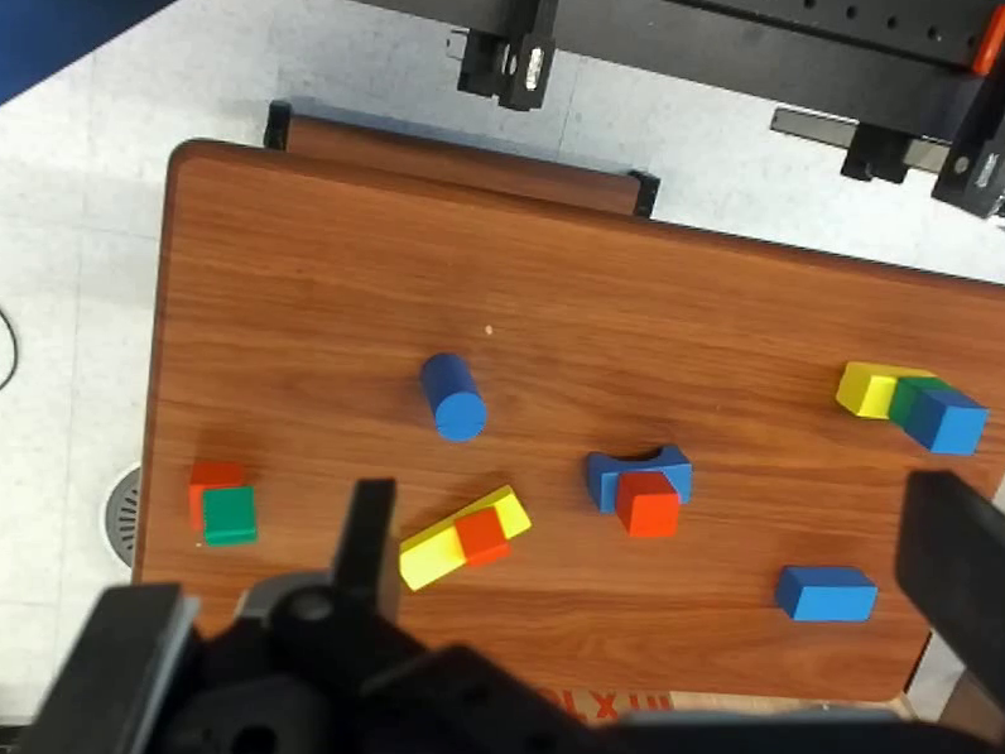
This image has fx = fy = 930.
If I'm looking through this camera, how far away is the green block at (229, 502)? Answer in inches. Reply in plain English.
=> The range from the camera to the green block at (229, 502) is 21.3in.
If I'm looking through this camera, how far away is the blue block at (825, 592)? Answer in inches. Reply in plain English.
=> The range from the camera to the blue block at (825, 592) is 25.5in.
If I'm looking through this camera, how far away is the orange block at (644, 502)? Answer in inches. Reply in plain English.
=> The range from the camera to the orange block at (644, 502) is 21.8in.
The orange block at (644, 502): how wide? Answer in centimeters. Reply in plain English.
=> The orange block at (644, 502) is roughly 3.8cm across.
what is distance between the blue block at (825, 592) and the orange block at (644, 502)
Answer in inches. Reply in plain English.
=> The Euclidean distance from the blue block at (825, 592) to the orange block at (644, 502) measures 7.3in.
